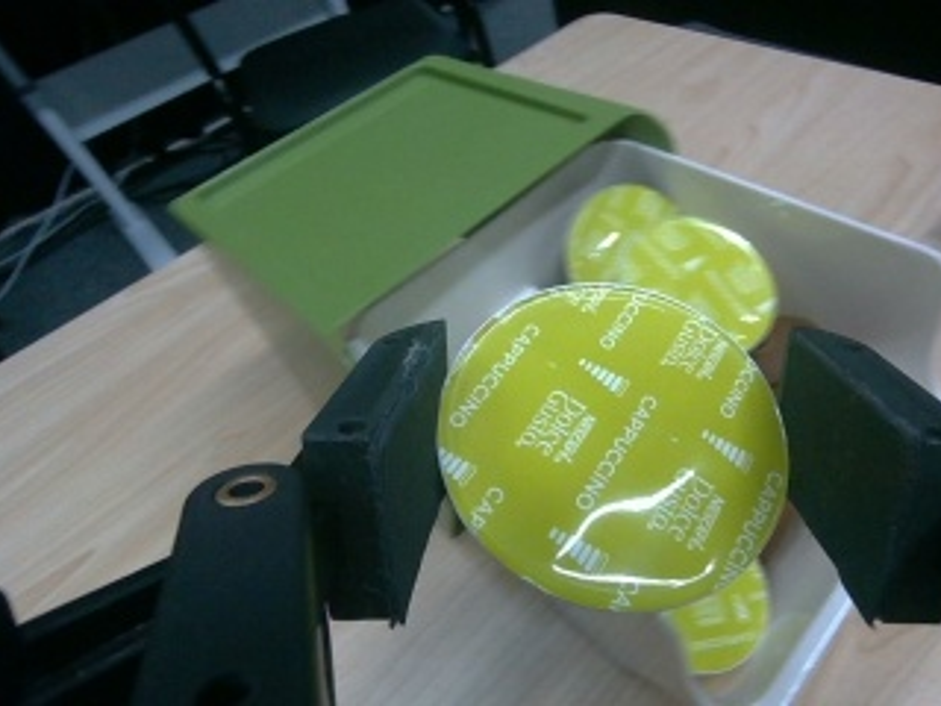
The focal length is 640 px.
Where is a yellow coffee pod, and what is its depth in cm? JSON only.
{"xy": [613, 460], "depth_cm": 8.3}
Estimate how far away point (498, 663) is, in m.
0.24
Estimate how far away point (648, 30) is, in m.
0.56
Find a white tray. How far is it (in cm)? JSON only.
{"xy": [866, 283], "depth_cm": 20.7}
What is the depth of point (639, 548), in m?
0.08
